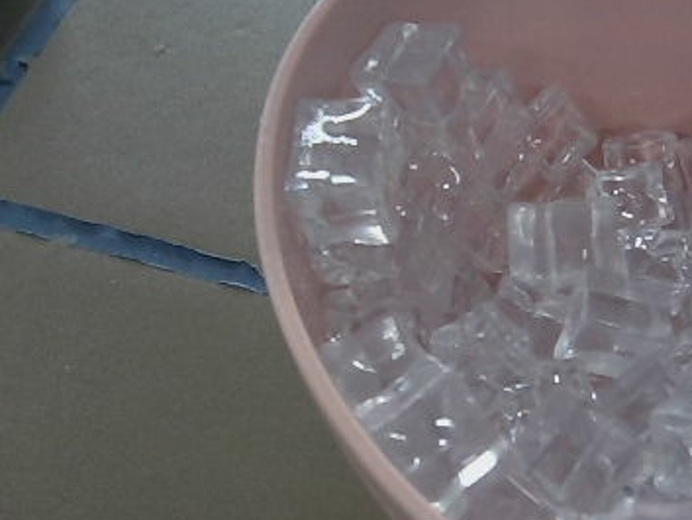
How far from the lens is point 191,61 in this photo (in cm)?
32.9

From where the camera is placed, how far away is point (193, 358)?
264 millimetres

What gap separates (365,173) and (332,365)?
4.8cm

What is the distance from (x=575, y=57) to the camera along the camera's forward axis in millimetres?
256

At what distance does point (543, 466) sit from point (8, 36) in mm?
243

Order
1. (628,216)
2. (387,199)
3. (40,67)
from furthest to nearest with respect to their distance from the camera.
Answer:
(40,67) → (628,216) → (387,199)

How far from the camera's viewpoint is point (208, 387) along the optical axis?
0.848 feet

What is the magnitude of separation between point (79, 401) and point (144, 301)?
0.035 m

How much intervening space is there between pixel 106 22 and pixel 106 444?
160 millimetres

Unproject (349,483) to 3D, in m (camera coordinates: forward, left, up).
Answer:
(0.243, -0.001, -0.060)

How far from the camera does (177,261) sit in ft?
0.925

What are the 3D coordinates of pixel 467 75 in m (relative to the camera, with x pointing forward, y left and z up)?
(0.234, -0.031, 0.047)

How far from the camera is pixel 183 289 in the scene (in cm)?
27.7

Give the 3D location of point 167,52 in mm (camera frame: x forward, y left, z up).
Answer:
(331, 61, 71)

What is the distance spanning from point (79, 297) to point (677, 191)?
6.74 inches

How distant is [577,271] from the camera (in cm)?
21.7

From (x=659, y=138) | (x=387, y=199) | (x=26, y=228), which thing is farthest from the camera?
(x=26, y=228)

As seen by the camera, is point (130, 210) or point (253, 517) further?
point (130, 210)

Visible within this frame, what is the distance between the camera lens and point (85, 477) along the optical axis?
0.243 m

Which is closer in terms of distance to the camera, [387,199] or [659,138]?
[387,199]

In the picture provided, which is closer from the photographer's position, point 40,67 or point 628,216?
point 628,216

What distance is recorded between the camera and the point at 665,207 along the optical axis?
23.0 cm

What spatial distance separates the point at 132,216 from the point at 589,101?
0.465ft
